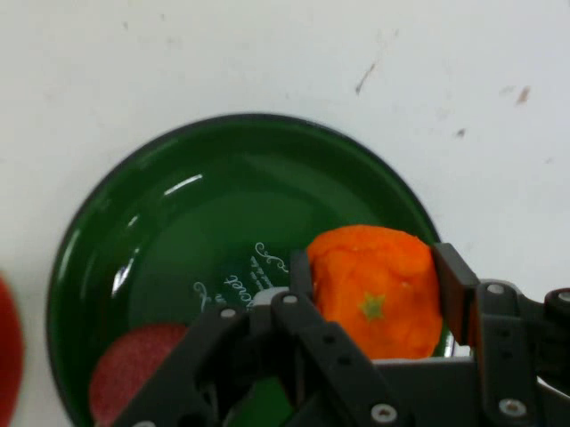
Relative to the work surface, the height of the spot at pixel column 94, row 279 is 1.8 centimeters.
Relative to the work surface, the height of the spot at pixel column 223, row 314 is 19.1 centimeters.
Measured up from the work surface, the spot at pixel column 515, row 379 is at 22.8 centimeters.
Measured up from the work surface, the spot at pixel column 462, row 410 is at 22.6 centimeters.
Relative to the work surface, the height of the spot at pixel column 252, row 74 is 0.0 centimeters.
